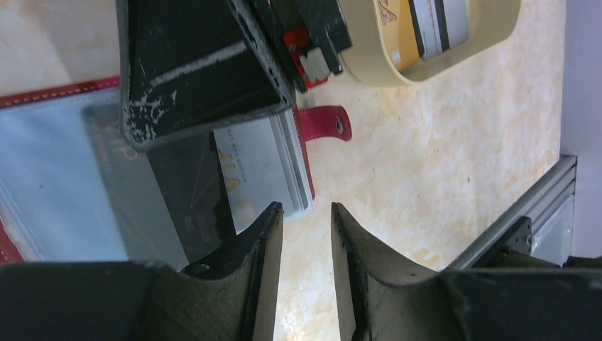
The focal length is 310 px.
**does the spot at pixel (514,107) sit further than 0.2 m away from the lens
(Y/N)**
Y

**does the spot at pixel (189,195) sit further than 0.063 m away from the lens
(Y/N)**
Y

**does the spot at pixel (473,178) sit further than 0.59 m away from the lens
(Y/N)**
N

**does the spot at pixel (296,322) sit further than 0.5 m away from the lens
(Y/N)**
N

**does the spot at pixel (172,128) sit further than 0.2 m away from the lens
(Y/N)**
N

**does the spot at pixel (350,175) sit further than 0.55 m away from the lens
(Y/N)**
N

